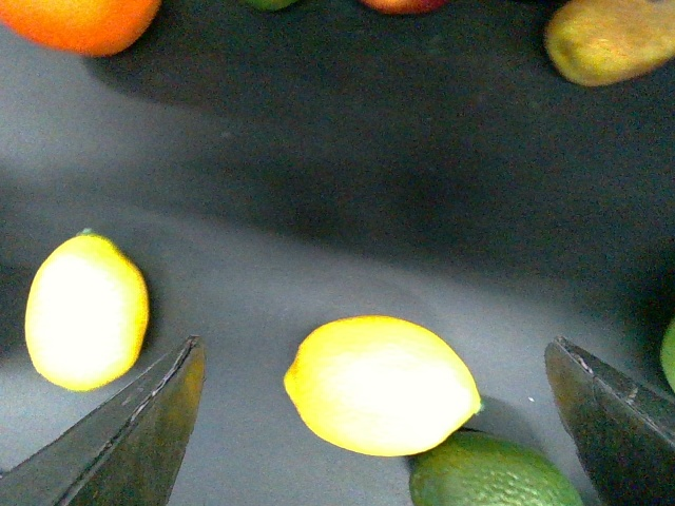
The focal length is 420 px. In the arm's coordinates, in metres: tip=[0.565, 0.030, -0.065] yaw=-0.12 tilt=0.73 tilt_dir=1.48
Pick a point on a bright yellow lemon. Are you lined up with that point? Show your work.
Bright yellow lemon: at (380, 385)
Spot straight below the gripper: (356, 349)
Gap right in the image ≈ 0.010 m
Gap up in the image ≈ -0.016 m
Image right, in the arm's axes = (cos(yaw), sin(yaw)) = (cos(-0.12), sin(-0.12)) = (0.993, -0.120)
Image up, in the arm's axes = (-sin(yaw), cos(yaw)) = (0.120, 0.993)
Move = gap right × image right + gap up × image up = 0.010 × (0.993, -0.120) + (-0.016) × (0.120, 0.993) = (0.008, -0.017) m
Goal = tip + move = (0.565, 0.030) + (0.008, -0.017) = (0.573, 0.013) m
Length of the move = √(0.008² + (-0.017)²) = 0.019 m
Lined up (within 0.02 m)? 0.019 < 0.02, so yes
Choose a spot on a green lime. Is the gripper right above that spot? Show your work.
Green lime: at (490, 475)
Spot straight below the gripper: (356, 349)
Gap right in the image ≈ 0.062 m
Gap up in the image ≈ -0.057 m
Image right, in the arm's axes = (cos(yaw), sin(yaw)) = (cos(-0.12), sin(-0.12)) = (0.993, -0.120)
Image up, in the arm's axes = (-sin(yaw), cos(yaw)) = (0.120, 0.993)
Move = gap right × image right + gap up × image up = 0.062 × (0.993, -0.120) + (-0.057) × (0.120, 0.993) = (0.055, -0.064) m
Goal = tip + move = (0.565, 0.030) + (0.055, -0.064) = (0.620, -0.034) m
Length of the move = √(0.055² + (-0.064)²) = 0.084 m
Lined up (within 0.02 m)? 0.084 ≥ 0.02, so no
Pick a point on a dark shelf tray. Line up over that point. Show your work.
Dark shelf tray: at (348, 201)
Spot straight below the gripper: (356, 349)
Gap right in the image ≈ -0.005 m
Gap up in the image ≈ 0.084 m
Image right, in the arm's axes = (cos(yaw), sin(yaw)) = (cos(-0.12), sin(-0.12)) = (0.993, -0.120)
Image up, in the arm's axes = (-sin(yaw), cos(yaw)) = (0.120, 0.993)
Move = gap right × image right + gap up × image up = -0.005 × (0.993, -0.120) + 0.084 × (0.120, 0.993) = (0.005, 0.084) m
Goal = tip + move = (0.565, 0.030) + (0.005, 0.084) = (0.570, 0.114) m
Length of the move = √(0.005² + 0.084²) = 0.084 m
Lined up to begin with (within 0.02 m)? 0.084 ≥ 0.02, so no
